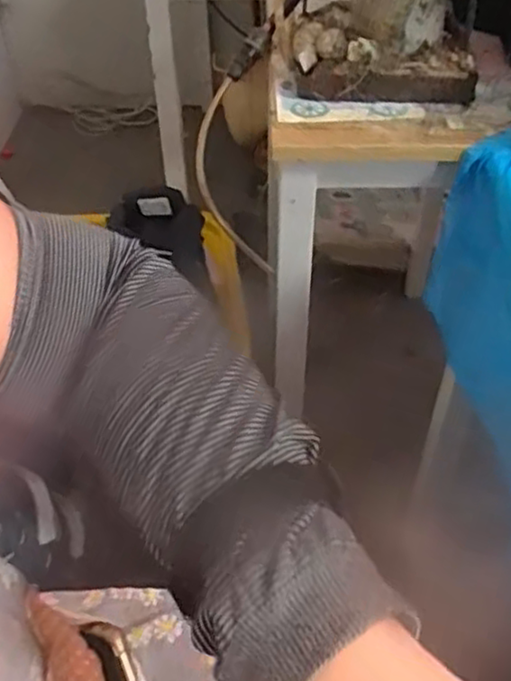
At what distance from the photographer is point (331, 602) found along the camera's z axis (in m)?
0.235

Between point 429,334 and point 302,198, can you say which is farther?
point 429,334

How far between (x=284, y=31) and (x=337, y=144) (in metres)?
0.158

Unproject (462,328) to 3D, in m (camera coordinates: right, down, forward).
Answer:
(0.239, -0.015, 0.793)

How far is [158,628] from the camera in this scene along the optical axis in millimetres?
508

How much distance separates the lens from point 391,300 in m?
1.663

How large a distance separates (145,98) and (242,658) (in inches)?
88.54

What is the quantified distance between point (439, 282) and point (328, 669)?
0.658 metres

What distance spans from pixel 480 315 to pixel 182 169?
917 mm

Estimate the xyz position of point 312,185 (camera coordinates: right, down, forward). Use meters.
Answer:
(0.061, -0.166, 0.732)

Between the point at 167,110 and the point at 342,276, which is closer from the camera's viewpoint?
the point at 167,110

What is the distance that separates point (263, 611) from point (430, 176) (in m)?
0.591

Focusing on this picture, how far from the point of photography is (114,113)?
2.368 metres

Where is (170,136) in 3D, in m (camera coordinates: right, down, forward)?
(-0.174, -0.424, 1.427)

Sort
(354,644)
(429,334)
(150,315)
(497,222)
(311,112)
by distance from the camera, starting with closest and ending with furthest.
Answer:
(354,644)
(150,315)
(497,222)
(311,112)
(429,334)

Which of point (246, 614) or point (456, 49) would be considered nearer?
point (246, 614)

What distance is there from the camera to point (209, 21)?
194.3cm

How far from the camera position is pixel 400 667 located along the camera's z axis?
0.739 feet

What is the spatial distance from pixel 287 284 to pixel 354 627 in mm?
640

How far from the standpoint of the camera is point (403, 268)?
67.96 inches

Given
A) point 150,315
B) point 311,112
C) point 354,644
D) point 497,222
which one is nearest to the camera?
point 354,644

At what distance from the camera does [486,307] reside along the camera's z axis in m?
0.736

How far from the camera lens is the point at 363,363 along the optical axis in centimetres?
175.2
